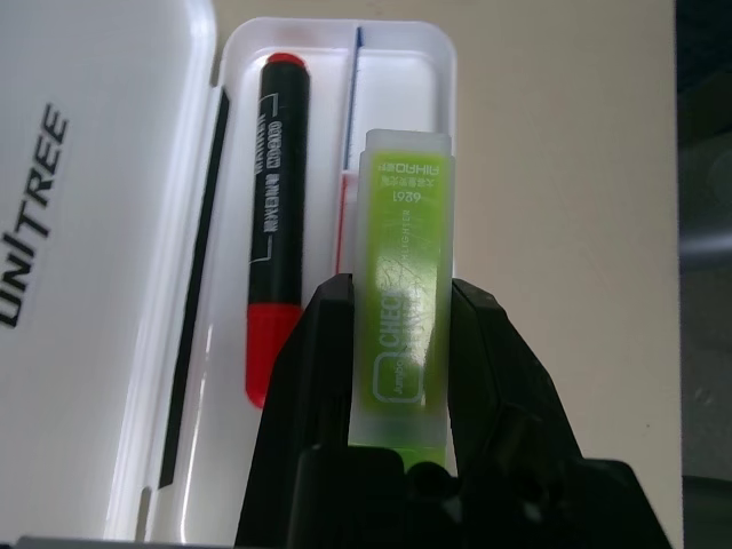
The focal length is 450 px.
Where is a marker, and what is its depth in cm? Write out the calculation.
Position in the image: (276, 262)
Edge pixels: (252, 229), (302, 231)
Size in the image = √((302 - 252)² + (231 - 229)²) = 50 px
True size ≈ 1.6 cm
Depth = focal length · true size / size in the image = 450 · 1.6 / 50 = 14.4 cm
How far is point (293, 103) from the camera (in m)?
0.164
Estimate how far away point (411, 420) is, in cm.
10.5
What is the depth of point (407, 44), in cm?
17.4
